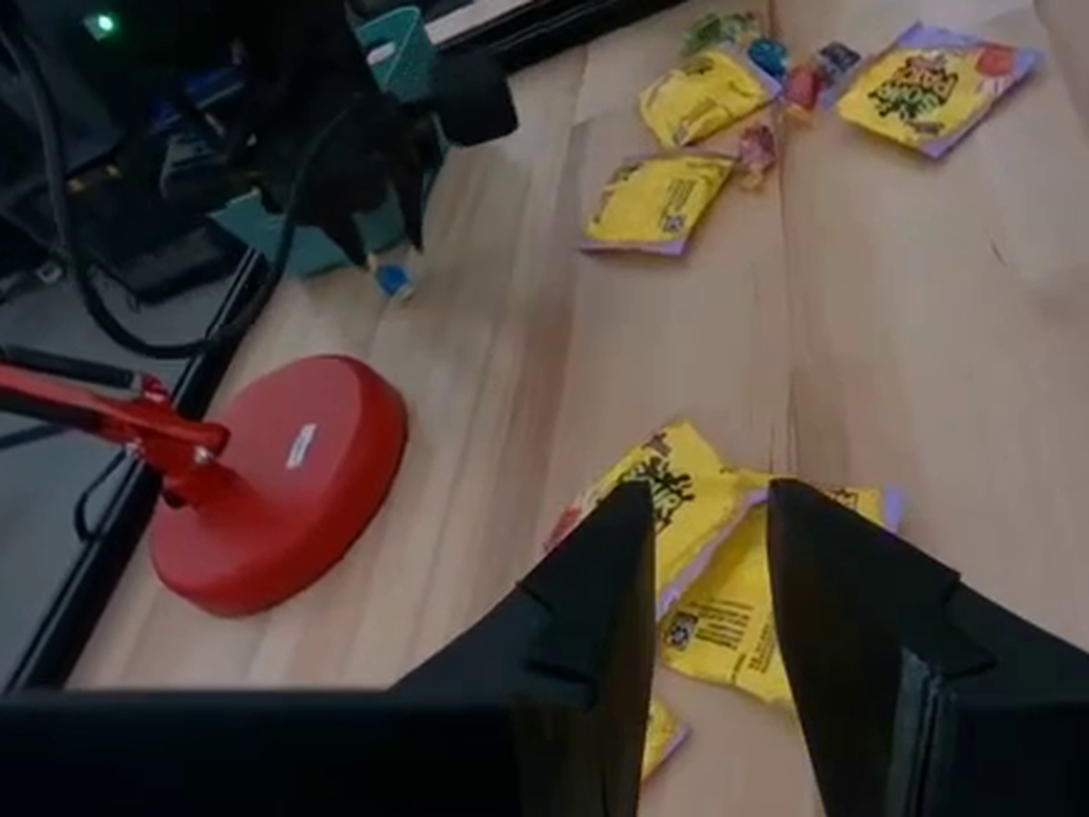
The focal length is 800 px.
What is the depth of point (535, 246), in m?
0.473
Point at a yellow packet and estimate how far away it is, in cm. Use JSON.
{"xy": [716, 87], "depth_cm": 47.9}
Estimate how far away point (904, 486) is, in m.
0.278
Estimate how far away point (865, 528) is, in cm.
8.8
